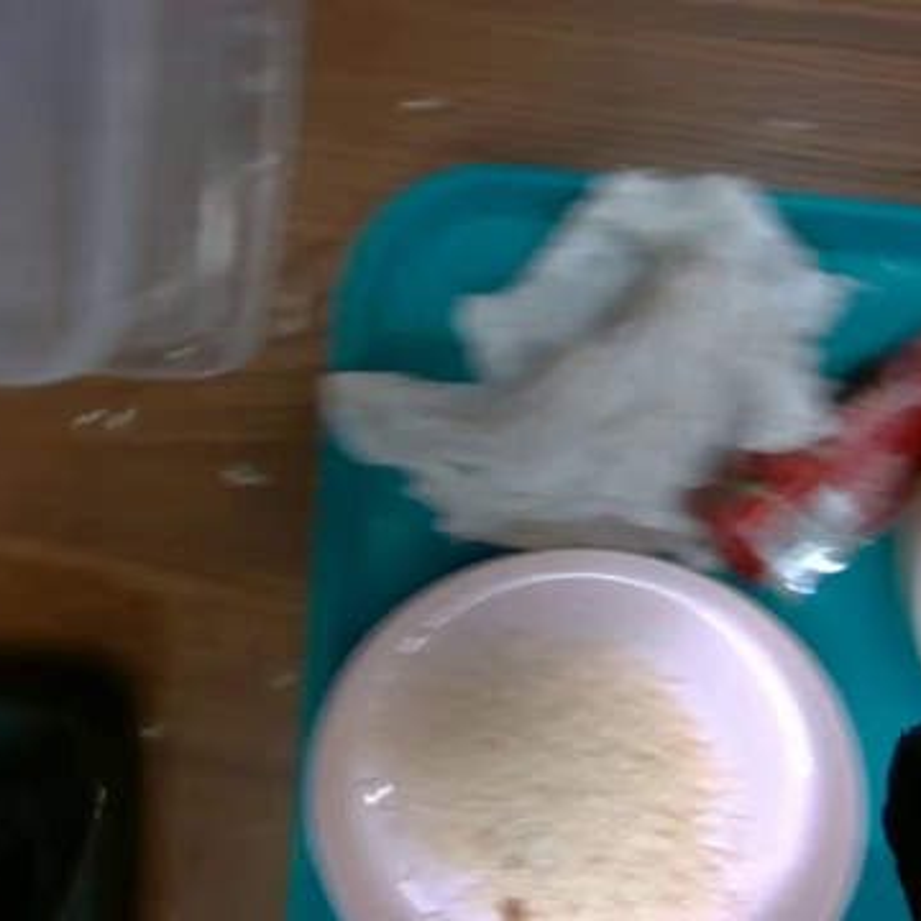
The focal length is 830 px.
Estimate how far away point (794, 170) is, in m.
0.28
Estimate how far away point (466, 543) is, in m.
0.29
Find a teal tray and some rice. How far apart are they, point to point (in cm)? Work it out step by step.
Teal tray: at (448, 244), depth ≈ 27.7 cm
Rice: at (551, 758), depth ≈ 29.4 cm
Offset in the image plane ≈ 18.1 cm
Depth offset = 29.4 − 27.7 = 1.7 cm
Distance = √(offset in the image plane² + depth offset²) = √(18.1² + 1.7²) = 18.2 cm
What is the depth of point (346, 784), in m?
0.30
